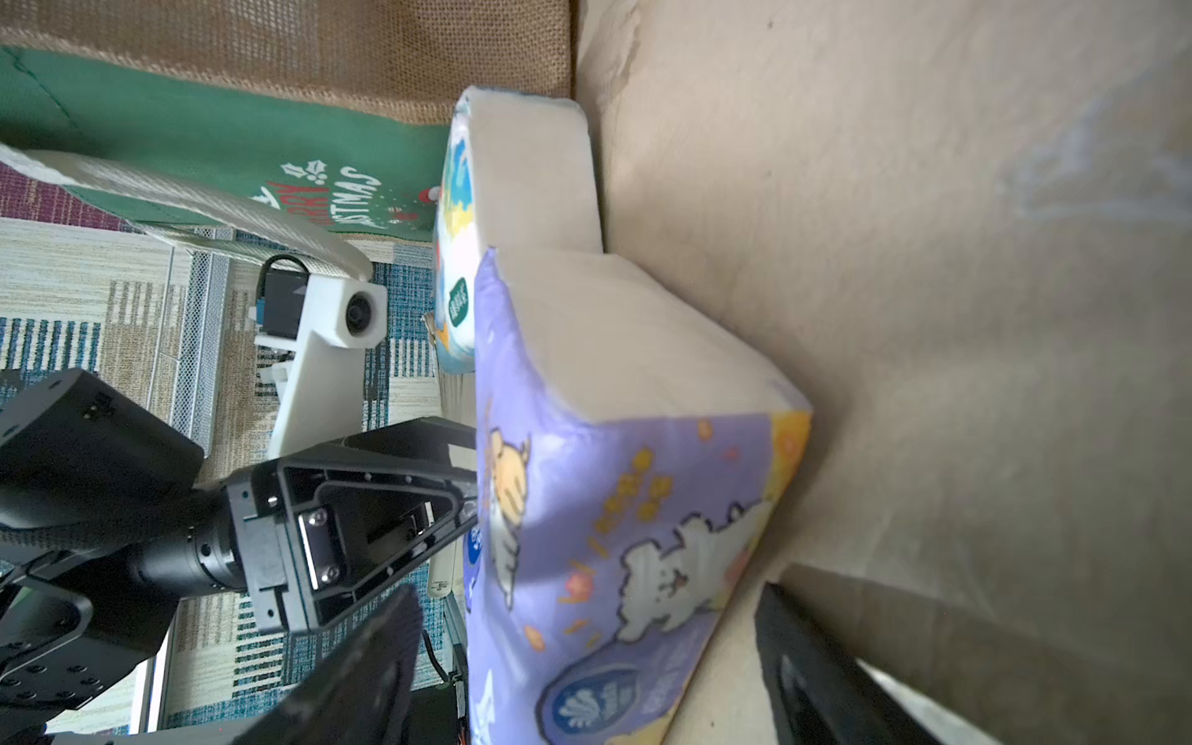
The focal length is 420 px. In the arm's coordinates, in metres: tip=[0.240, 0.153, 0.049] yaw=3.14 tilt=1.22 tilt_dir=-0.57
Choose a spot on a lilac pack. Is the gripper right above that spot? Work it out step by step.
Lilac pack: pixel (643, 428)
Spot straight below the gripper: (591, 608)
Gap right in the image ≈ 0.032 m
Gap up in the image ≈ 0.040 m
Image right, in the arm's axes = (cos(yaw), sin(yaw)) = (cos(3.14), sin(3.14)) = (-1.000, 0.002)
Image up, in the arm's axes = (-sin(yaw), cos(yaw)) = (-0.002, -1.000)
Move = gap right × image right + gap up × image up = 0.032 × (-1.000, 0.002) + 0.040 × (-0.002, -1.000) = (-0.032, -0.040) m
Goal = tip + move = (0.240, 0.153) + (-0.032, -0.040) = (0.208, 0.113) m
Length of the move = √((-0.032)² + (-0.040)²) = 0.051 m
Lined up (within 0.02 m)? 0.051 ≥ 0.02, so no
